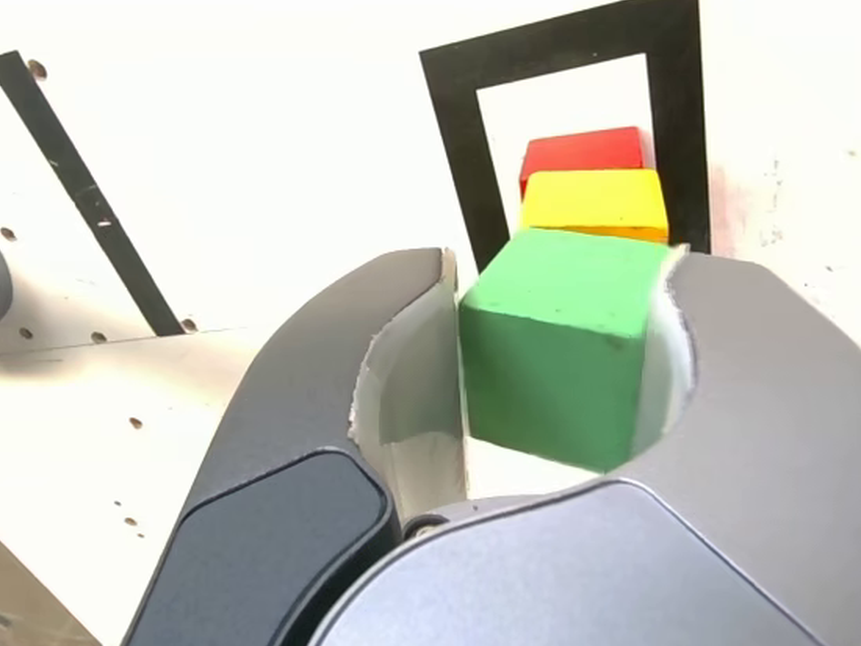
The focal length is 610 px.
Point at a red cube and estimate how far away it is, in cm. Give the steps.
Location: (616, 147)
Endpoints: (521, 170), (640, 140)
Size in the image = √((640 − 521)² + (170 − 140)²) = 123 px
Physical size ≈ 4.4 cm
Distance = focal length × physical size ÷ size in the image = 610 × 4.4 ÷ 123 = 21.8 cm
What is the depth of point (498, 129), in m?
0.24
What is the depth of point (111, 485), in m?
0.43
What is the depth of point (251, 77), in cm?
24.6
